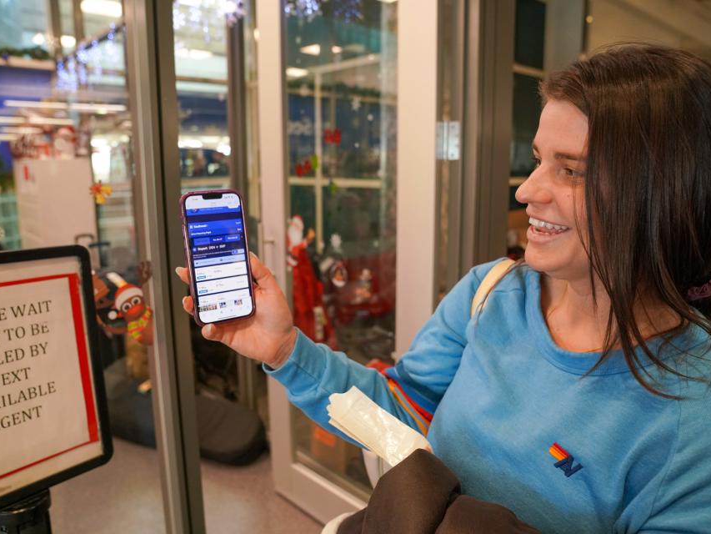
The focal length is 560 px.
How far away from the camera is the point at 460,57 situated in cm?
193

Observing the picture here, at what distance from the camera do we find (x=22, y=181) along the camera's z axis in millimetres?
1456

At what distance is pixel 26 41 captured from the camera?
146cm

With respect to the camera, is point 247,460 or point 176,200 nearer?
point 176,200

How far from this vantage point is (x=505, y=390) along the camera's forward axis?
858 millimetres

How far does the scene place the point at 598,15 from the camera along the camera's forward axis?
243cm

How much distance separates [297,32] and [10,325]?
5.83 feet

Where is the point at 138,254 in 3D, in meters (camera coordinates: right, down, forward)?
(-0.58, -0.03, 1.51)

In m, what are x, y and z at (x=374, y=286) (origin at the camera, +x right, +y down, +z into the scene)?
(0.09, 0.09, 2.58)

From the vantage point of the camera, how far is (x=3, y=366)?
0.95 meters

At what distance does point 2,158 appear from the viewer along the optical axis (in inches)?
55.7

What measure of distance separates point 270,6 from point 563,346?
178cm

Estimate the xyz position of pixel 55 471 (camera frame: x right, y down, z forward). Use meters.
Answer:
(-0.54, 0.37, 1.01)

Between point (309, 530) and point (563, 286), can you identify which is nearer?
point (563, 286)

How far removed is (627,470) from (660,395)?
0.10 meters

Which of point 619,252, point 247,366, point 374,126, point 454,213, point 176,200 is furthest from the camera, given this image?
point 247,366

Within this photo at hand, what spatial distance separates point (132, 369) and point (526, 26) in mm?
2099

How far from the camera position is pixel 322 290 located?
8.35ft

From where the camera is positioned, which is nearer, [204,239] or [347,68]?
[204,239]

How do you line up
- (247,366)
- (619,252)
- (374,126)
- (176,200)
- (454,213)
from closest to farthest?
(619,252) → (176,200) → (454,213) → (374,126) → (247,366)

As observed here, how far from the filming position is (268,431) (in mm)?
2894

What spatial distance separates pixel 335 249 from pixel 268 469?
44.2 inches

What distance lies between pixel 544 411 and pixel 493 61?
58.2 inches
